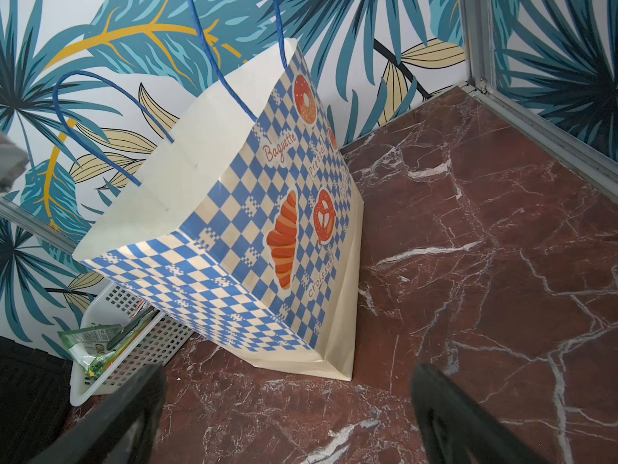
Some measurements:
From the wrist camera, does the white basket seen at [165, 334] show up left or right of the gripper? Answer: left
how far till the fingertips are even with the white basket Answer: 271 millimeters
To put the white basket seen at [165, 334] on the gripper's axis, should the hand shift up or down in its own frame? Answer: down
